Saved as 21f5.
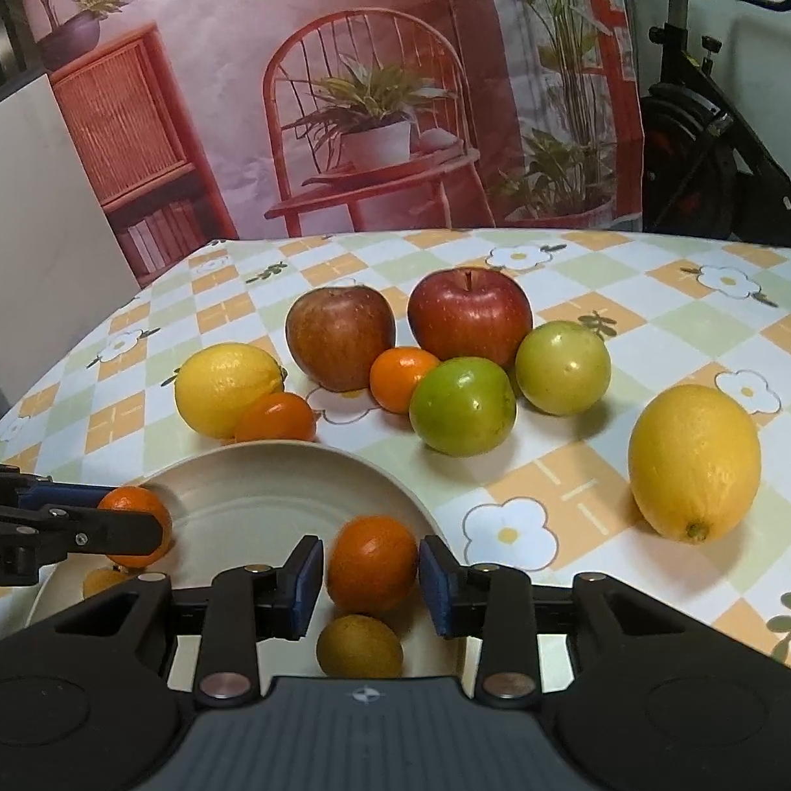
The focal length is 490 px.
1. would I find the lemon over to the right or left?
left
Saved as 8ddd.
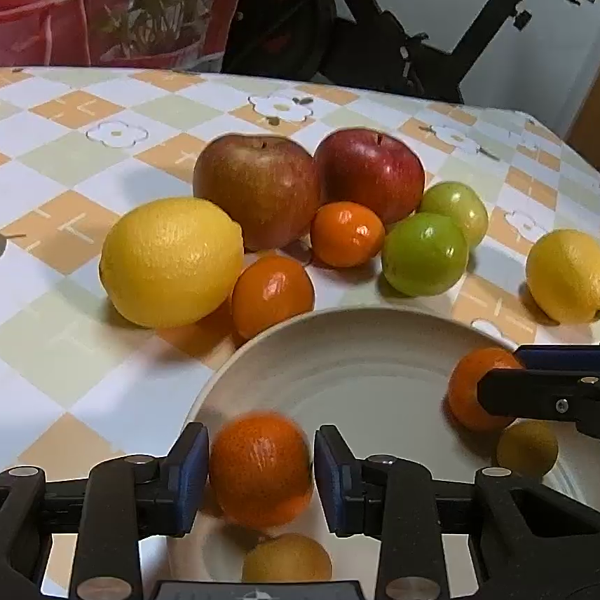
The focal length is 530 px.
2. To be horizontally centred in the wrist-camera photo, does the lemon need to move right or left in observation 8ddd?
right
